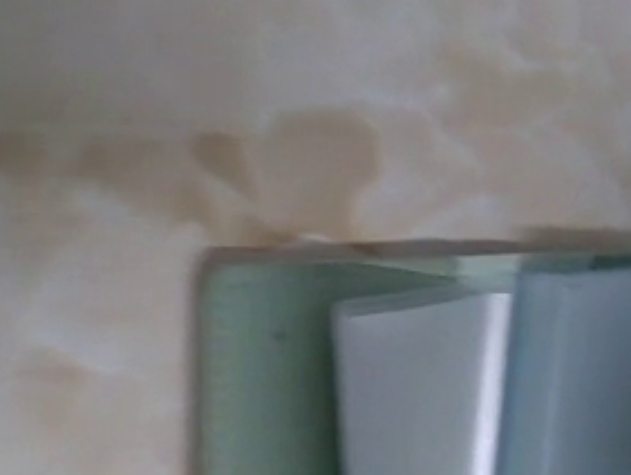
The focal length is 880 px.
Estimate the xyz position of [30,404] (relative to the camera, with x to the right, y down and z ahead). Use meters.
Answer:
(-0.048, 0.028, 0.144)

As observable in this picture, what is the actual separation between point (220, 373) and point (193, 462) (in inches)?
0.71

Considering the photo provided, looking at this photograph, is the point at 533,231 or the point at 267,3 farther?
the point at 533,231

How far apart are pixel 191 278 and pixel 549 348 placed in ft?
0.286

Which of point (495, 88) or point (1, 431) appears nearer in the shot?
point (1, 431)

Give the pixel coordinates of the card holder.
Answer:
(271, 469)

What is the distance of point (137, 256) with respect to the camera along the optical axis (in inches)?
5.97

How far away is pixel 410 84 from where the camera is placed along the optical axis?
7.00 inches

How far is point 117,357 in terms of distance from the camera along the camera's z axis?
0.497 feet

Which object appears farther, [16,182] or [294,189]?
[294,189]

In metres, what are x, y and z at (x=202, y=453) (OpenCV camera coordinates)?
(-0.021, 0.041, 0.162)

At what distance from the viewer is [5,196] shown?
0.139m

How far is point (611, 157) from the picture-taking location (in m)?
0.212

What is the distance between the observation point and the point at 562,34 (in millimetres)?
198

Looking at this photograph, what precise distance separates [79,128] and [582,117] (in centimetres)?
11.6

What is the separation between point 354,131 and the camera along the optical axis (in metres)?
0.172

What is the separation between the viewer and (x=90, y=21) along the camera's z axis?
14.3 cm

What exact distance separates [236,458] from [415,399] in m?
0.039
